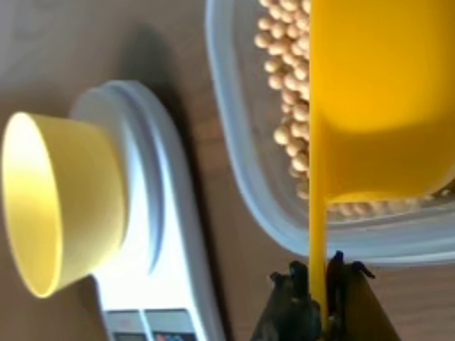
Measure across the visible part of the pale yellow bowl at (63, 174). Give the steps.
True span: about 10.1 cm
Opposite edges: (59, 119), (69, 284)
Span in the image = sqrt((69 - 59)^2 + (284 - 119)^2) = 165 px
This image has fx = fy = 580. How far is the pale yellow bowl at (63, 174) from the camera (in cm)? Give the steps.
Depth = focal length * true span / span in the image = 580 * 10.1 / 165 = 35.5 cm
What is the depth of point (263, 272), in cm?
32.3
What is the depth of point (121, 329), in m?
0.43
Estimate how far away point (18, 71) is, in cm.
66.8
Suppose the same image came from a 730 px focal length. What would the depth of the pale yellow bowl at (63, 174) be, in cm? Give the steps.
Depth = focal length * true span / span in the image = 730 * 10.1 / 165 = 44.7 cm
